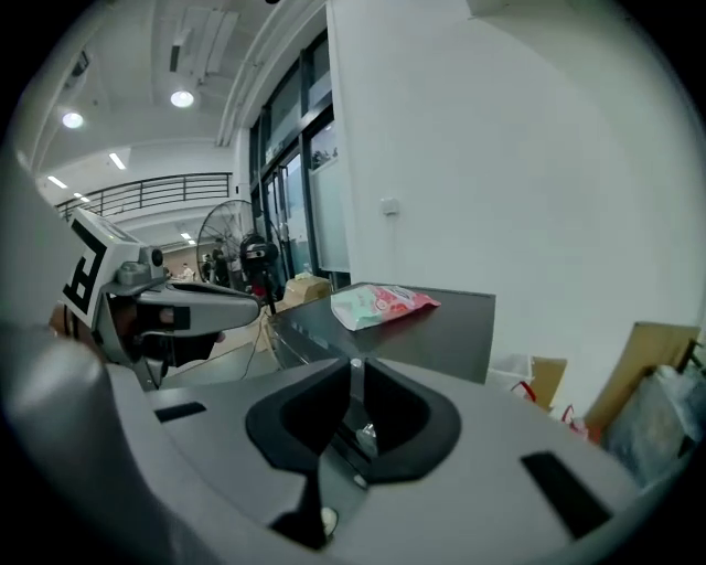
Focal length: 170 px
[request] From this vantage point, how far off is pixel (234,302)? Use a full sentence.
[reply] Seen from the camera, pixel (234,302) lies at a depth of 4.6 inches.
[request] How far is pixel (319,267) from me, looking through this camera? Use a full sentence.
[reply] The picture puts pixel (319,267) at a depth of 85.3 inches.
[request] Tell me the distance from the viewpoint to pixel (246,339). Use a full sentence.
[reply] Looking through the camera, pixel (246,339) is about 74.1 inches away.
